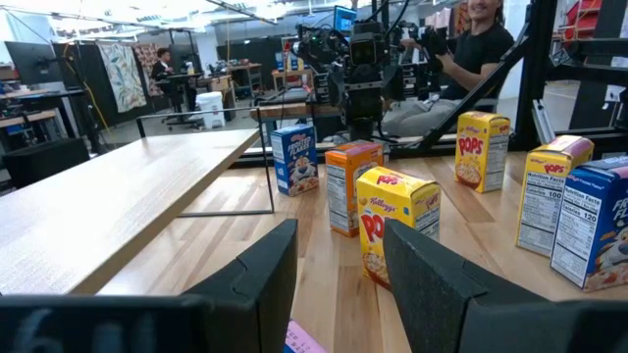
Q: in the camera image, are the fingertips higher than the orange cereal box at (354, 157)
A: no
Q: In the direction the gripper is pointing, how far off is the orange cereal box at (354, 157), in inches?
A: approximately 11.7 inches
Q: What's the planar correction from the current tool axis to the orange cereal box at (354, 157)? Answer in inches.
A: 1.5 inches to the right, 2.3 inches down
